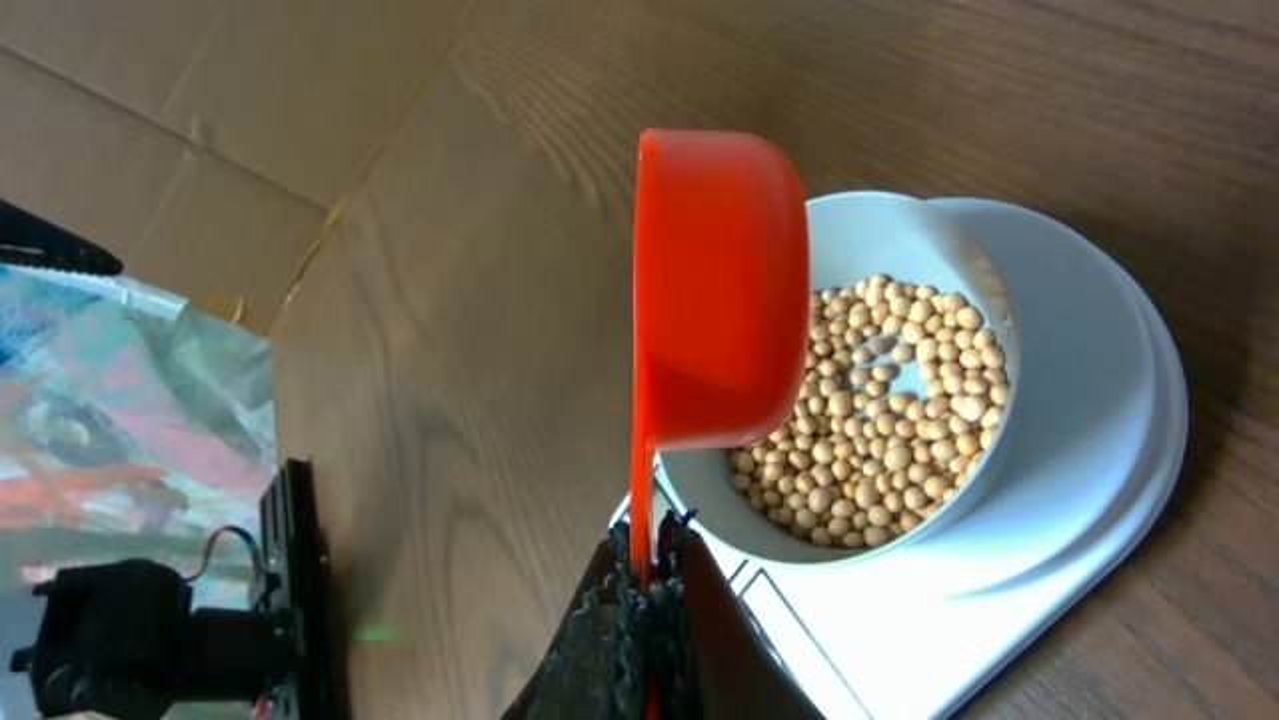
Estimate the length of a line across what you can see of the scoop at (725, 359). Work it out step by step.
True size ≈ 3.0 cm
Opposite edges: (634, 358), (802, 360)
Size in the image = √((802 - 634)² + (360 - 358)²) = 168 px
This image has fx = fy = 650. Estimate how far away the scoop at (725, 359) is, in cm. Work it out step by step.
Depth = focal length · true size / size in the image = 650 · 3.0 / 168 = 11.6 cm
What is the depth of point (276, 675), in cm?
46.6
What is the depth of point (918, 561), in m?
0.202
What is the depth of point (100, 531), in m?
0.998
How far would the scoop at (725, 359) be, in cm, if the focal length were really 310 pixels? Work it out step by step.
Depth = focal length · true size / size in the image = 310 · 3.0 / 168 = 5.5 cm
